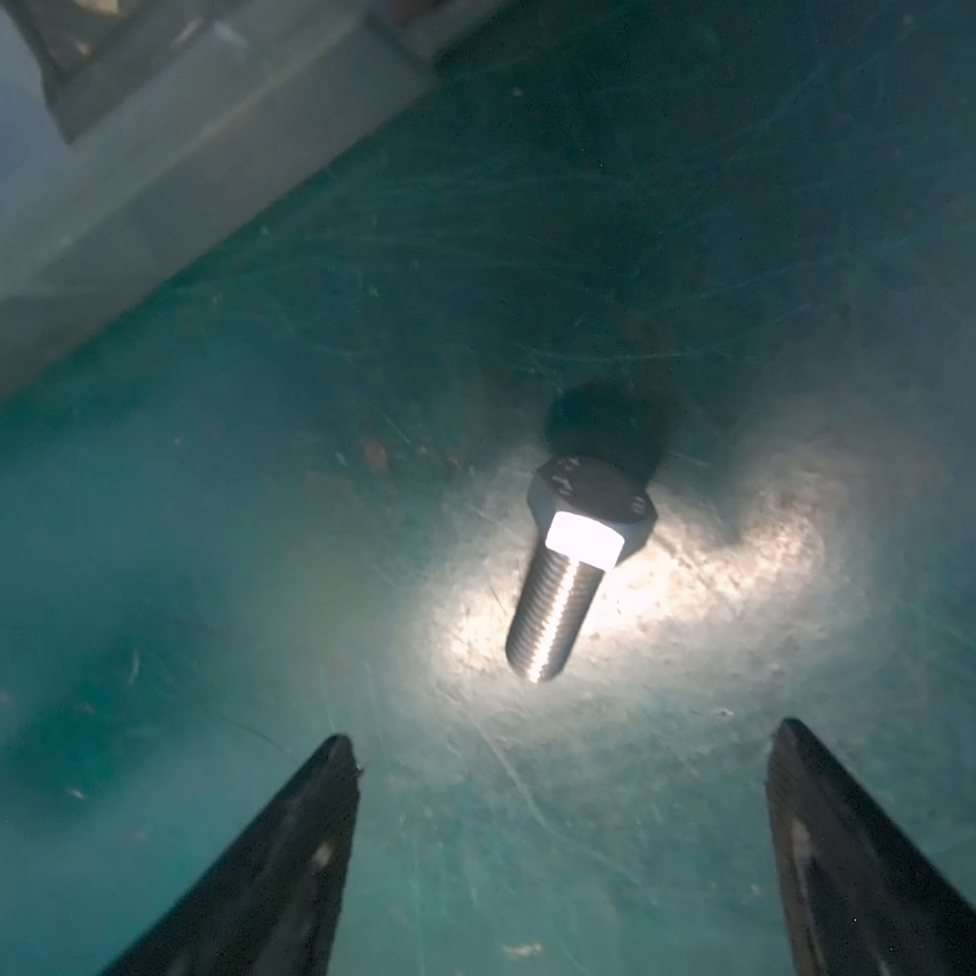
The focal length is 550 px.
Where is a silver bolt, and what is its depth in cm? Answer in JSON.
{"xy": [595, 513], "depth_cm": 10.8}
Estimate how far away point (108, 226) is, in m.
0.086
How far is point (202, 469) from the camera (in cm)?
14.0
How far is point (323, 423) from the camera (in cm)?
13.1
